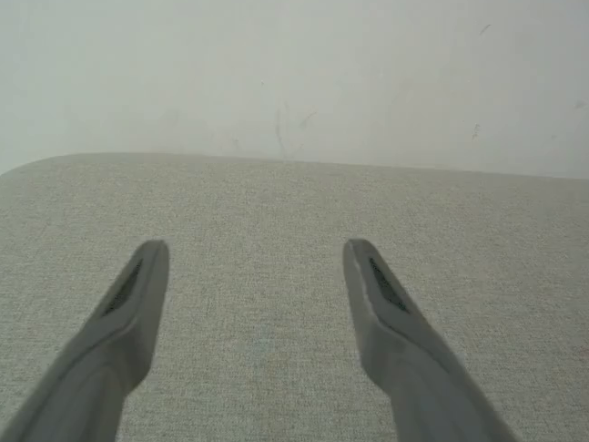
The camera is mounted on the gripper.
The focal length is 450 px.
<question>How far from the camera would you say the spot at pixel 281,422 is in centimetres? Tell me briefly.</question>
<answer>21.6 cm or so.</answer>
<question>Which one is closer up, the spot at pixel 303,278 or the spot at pixel 380,67? Tell me briefly.</question>
<answer>The spot at pixel 303,278, I think.</answer>
<question>how far is the spot at pixel 248,346 from the spot at pixel 281,422 in real life
In centimetres, please. Answer in a sentence.</question>
<answer>My estimate is 4.5 cm.</answer>
<question>Depth of the spot at pixel 581,194 from the viewer in centimetres? Answer in a sentence.</question>
<answer>I'd say 40.8 cm.</answer>
<question>What's nearer the camera in this picture, the spot at pixel 248,346 or the spot at pixel 471,149? Answer in a sentence.</question>
<answer>The spot at pixel 248,346 is nearer.</answer>
<question>How far is the spot at pixel 531,97 from where the picture was taken in centimetres? Tell me briefly.</question>
<answer>58.2 cm, roughly.</answer>
